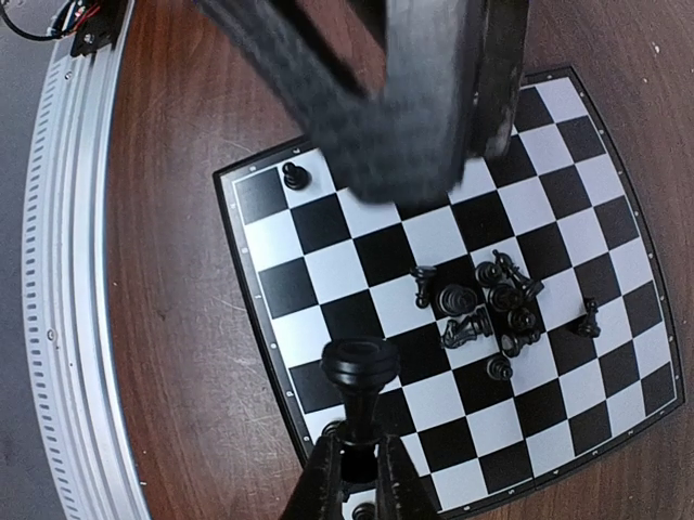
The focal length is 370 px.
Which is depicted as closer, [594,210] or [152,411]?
[594,210]

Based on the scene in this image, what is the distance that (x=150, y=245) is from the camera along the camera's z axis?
256mm

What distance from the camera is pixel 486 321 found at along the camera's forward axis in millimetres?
207

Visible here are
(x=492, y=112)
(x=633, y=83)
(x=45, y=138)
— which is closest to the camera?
(x=492, y=112)

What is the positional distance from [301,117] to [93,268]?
300mm

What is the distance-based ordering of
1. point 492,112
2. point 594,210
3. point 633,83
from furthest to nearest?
point 633,83 > point 594,210 > point 492,112

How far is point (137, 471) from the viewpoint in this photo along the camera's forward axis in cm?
23.8

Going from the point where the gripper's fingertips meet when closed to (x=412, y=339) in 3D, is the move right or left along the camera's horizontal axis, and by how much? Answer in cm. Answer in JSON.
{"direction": "right", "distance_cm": 3.4}

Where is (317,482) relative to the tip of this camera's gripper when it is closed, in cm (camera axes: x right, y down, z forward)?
(-0.9, -0.7, -2.5)

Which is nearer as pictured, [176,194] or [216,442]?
[216,442]

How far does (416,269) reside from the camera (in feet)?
0.696

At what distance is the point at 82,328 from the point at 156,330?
0.085m

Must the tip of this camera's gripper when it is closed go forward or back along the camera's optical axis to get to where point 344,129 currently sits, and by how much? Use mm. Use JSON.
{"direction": "back", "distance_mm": 45}

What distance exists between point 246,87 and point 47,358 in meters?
0.307

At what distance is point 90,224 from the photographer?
0.867 feet

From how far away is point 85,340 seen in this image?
0.831 ft

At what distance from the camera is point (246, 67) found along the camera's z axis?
10.40 inches

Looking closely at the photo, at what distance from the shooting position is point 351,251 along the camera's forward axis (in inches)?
8.75

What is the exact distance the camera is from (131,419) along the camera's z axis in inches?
9.56

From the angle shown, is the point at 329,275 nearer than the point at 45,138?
Yes

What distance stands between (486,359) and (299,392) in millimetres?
116

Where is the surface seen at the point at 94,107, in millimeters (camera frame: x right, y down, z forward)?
(-253, -147, 279)

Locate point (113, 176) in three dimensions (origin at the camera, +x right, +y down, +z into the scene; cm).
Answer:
(-20.7, -7.0, 26.8)

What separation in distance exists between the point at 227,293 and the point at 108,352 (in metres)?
0.126

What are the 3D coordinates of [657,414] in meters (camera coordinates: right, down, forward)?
(0.222, 0.115, 0.187)

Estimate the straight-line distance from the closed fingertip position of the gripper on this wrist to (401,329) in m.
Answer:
0.126

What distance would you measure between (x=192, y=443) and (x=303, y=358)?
0.122m
